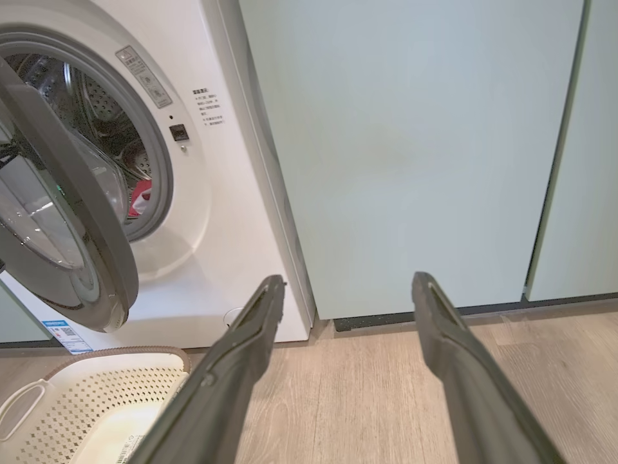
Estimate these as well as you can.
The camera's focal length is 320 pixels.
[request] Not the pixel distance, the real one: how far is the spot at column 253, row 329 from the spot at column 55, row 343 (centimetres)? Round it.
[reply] 101
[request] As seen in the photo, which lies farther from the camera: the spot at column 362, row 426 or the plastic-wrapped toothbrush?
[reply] not in view
